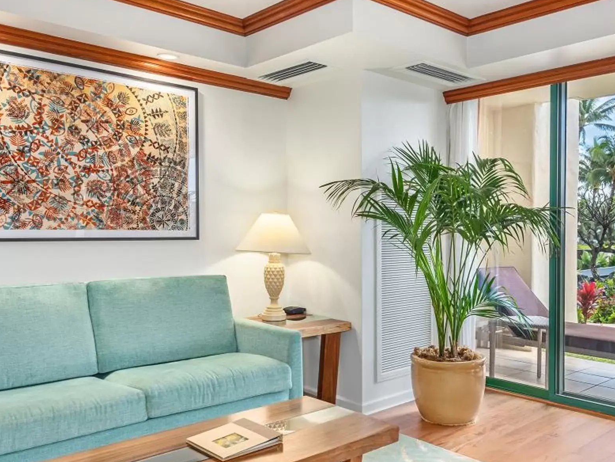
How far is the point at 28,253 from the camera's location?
3470 mm

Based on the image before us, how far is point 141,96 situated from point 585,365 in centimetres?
334

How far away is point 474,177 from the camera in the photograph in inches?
152

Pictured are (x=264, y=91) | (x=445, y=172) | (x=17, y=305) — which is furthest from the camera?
(x=264, y=91)

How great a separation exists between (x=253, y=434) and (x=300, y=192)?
2.55 metres

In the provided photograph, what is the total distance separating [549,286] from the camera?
4.12 metres

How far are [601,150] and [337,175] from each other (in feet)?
5.69

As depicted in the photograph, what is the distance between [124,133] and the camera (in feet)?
12.5

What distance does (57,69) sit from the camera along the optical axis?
356 centimetres

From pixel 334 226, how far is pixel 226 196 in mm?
769

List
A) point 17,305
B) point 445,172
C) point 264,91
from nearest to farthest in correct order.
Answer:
1. point 17,305
2. point 445,172
3. point 264,91

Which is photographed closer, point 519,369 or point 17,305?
point 17,305

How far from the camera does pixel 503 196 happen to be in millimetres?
4214

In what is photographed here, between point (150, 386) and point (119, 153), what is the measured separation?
1.49m

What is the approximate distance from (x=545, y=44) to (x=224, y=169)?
2.18 m

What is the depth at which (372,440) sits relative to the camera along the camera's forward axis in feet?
7.27

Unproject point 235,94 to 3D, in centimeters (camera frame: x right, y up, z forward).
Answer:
(-48, 92, 436)

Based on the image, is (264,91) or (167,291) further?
(264,91)

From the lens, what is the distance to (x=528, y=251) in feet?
14.0

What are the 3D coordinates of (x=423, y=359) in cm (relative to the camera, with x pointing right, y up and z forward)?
(74, -81, 378)

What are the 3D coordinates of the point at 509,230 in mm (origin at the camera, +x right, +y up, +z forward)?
(1380, 2, 4099)

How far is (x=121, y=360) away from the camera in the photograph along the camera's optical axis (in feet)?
11.1
